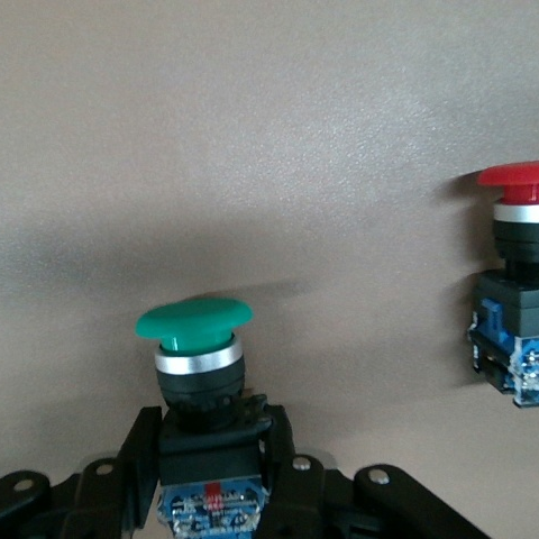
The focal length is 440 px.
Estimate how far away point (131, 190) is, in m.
0.16
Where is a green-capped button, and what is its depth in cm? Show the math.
Location: (191, 326)
Edge pixels: (138, 334), (250, 319)
Size in the image = √((250 - 138)² + (334 - 319)²) = 113 px
True size ≈ 3.6 cm
Depth = focal length × true size / size in the image = 440 × 3.6 / 113 = 14.0 cm
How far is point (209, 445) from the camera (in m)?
0.14
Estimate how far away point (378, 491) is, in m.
0.10
